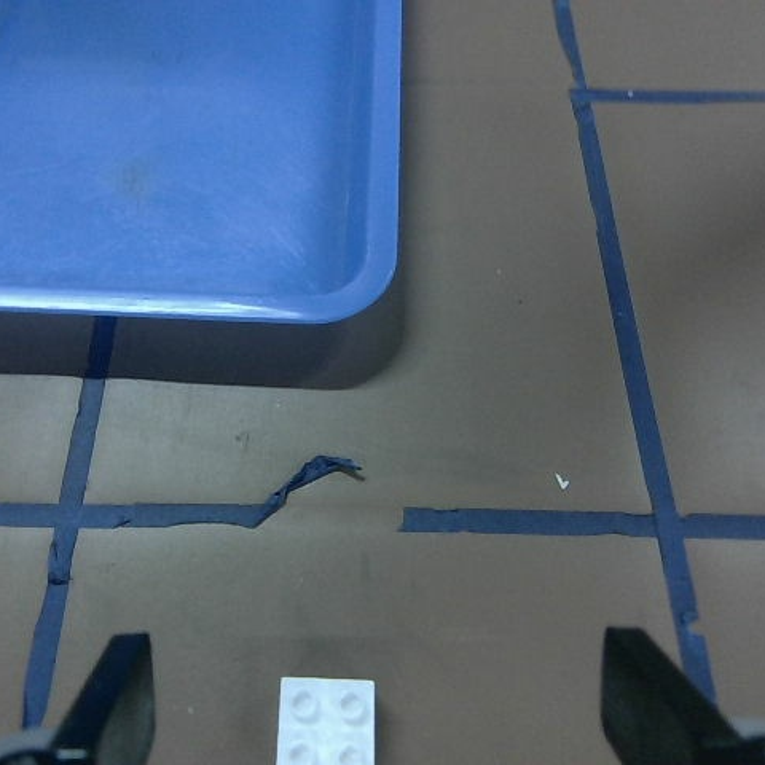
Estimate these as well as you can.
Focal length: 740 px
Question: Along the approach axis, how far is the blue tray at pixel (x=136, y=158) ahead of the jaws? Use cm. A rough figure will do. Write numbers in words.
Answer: twenty-five centimetres

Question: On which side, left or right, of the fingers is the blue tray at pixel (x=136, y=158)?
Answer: left

